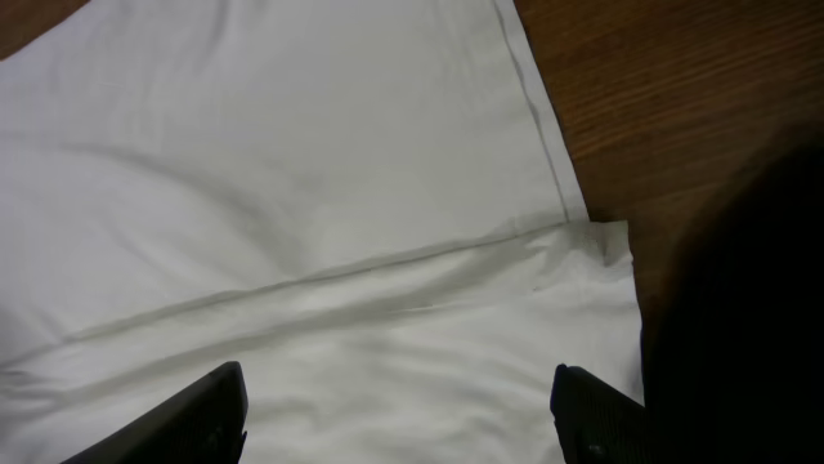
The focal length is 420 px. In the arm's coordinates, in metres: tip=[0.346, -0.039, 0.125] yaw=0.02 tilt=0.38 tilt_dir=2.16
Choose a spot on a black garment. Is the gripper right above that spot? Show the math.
Black garment: pixel (755, 297)
Going straight down, the gripper lands at: (462, 268)
Offset right in the image ≈ 0.126 m
Offset up in the image ≈ -0.003 m
Image right, in the arm's axes = (cos(yaw), sin(yaw)) = (cos(0.02), sin(0.02)) = (1.000, 0.020)
Image up, in the arm's axes = (-sin(yaw), cos(yaw)) = (-0.020, 1.000)
Move = offset right * image right + offset up * image up = 0.126 * (1.000, 0.020) + (-0.003) * (-0.020, 1.000) = (0.126, 0.000) m
New position = tip + move = (0.346, -0.039) + (0.126, 0.000) = (0.472, -0.039) m
Distance to move = sqrt(0.126^2 + 0.000^2) = 0.126 m
Lined up (within 0.02 m)? 0.126 >= 0.02, so no
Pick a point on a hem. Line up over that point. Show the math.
Hem: pixel (538, 123)
Going straight down, the gripper lands at: (462, 268)
Offset right in the image ≈ 0.038 m
Offset up in the image ≈ 0.075 m
Image right, in the arm's axes = (cos(yaw), sin(yaw)) = (cos(0.02), sin(0.02)) = (1.000, 0.020)
Image up, in the arm's axes = (-sin(yaw), cos(yaw)) = (-0.020, 1.000)
Move = offset right * image right + offset up * image up = 0.038 * (1.000, 0.020) + 0.075 * (-0.020, 1.000) = (0.036, 0.076) m
New position = tip + move = (0.346, -0.039) + (0.036, 0.076) = (0.382, 0.037) m
Distance to move = sqrt(0.036^2 + 0.076^2) = 0.084 m
Lined up to begin with (within 0.02 m)? 0.084 >= 0.02, so no
